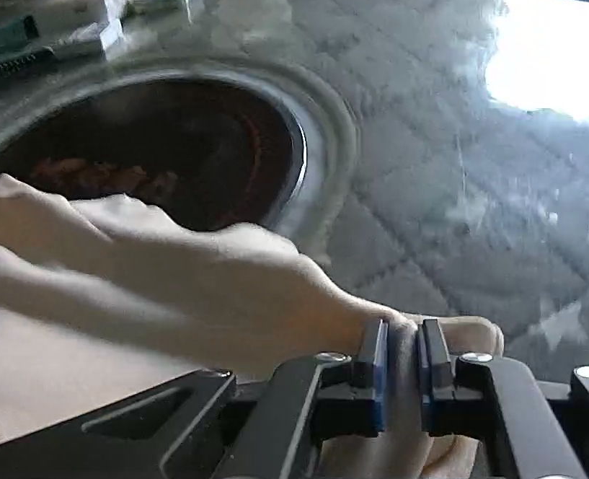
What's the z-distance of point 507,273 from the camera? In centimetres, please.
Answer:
approx. 20.5 centimetres
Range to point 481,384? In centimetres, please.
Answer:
approx. 9.3 centimetres
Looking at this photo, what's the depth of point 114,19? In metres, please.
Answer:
approx. 0.451 metres
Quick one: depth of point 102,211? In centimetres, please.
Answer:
approx. 24.4 centimetres
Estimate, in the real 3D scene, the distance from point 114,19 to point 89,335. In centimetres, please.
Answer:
approx. 36.8 centimetres
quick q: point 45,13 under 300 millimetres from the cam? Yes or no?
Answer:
no
